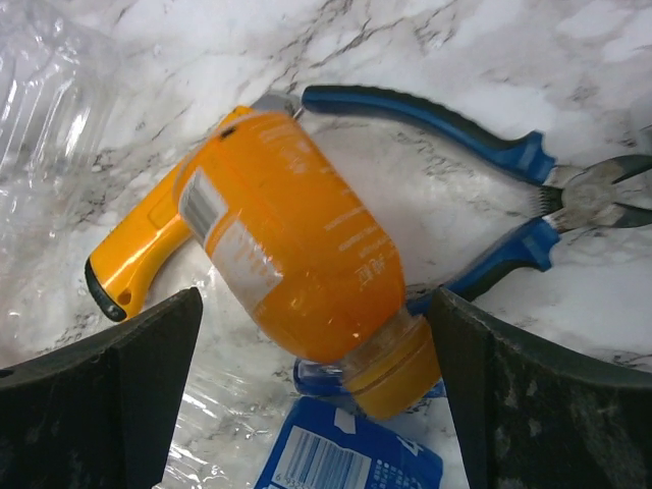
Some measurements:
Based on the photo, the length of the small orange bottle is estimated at 119 millimeters.
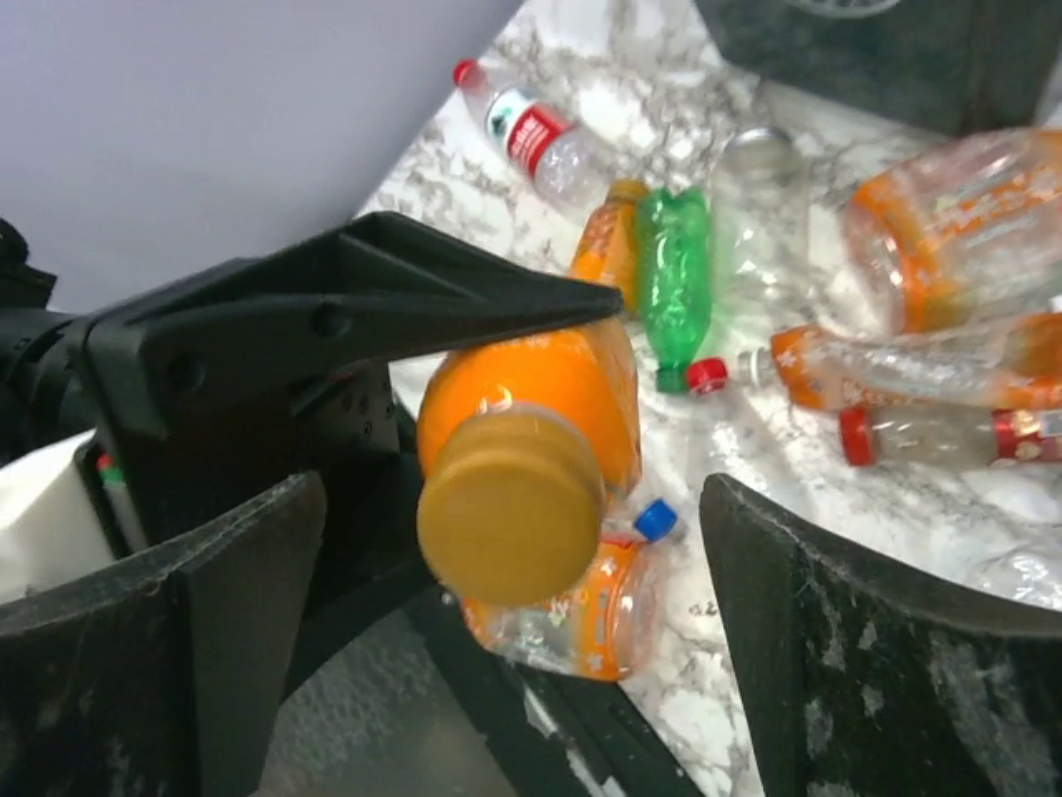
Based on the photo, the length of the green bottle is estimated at 152 millimeters.
